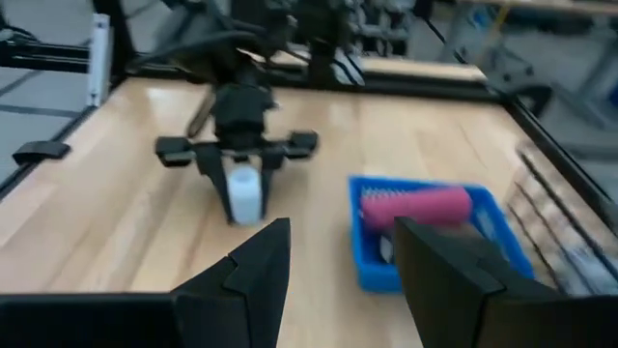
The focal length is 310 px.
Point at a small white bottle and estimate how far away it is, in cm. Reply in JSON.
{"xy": [243, 180], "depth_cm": 33.5}
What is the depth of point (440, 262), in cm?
7.3
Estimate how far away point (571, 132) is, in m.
2.220
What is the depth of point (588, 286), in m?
0.221
